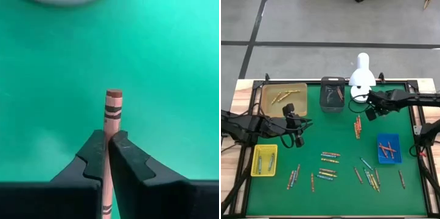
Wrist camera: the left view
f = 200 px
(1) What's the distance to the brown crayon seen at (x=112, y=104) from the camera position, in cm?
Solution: Around 9.8 cm.
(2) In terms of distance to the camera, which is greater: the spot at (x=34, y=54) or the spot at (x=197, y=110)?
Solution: The spot at (x=197, y=110).
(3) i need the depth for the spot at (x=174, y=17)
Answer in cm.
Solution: Around 17.4 cm.
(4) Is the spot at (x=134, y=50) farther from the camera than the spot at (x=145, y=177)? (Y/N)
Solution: Y.
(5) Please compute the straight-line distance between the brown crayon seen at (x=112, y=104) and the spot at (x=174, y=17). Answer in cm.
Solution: Around 12.0 cm.
